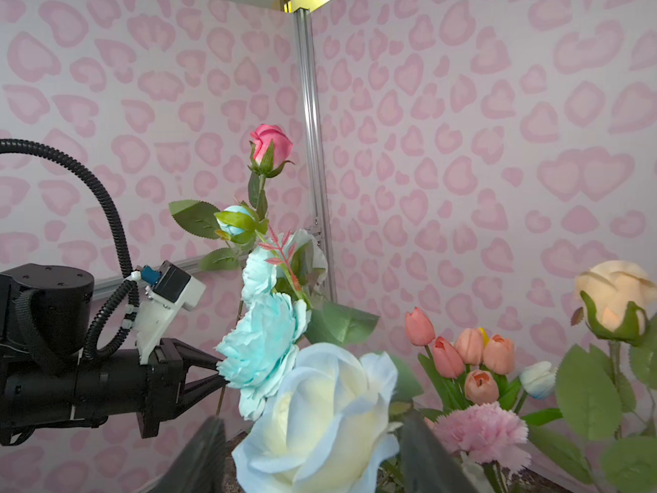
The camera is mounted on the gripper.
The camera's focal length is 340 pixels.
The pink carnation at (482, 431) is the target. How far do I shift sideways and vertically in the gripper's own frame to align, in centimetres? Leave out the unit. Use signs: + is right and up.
13.1, -14.9
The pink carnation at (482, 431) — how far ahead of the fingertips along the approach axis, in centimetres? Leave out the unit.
10.8
